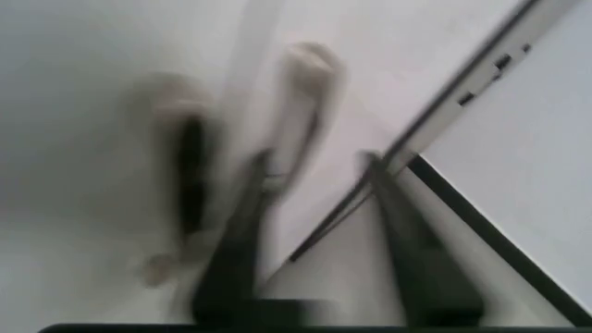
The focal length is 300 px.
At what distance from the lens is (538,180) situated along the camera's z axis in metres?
0.893

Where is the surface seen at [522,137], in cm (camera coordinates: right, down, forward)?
(67.4, -10.0, 87.5)

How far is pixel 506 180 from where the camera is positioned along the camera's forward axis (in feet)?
3.051

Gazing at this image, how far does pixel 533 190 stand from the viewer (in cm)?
90.2

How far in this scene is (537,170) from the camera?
89.0 cm

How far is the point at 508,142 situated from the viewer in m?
0.908

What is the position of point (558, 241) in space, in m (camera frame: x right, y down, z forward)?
(0.789, 0.212, 0.881)

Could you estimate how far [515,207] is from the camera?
91.9 centimetres

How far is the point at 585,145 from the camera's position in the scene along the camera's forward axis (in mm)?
787

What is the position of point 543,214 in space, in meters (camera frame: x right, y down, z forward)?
(0.753, 0.130, 0.892)

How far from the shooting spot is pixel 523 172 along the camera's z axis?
0.910 m

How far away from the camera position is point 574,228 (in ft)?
2.841
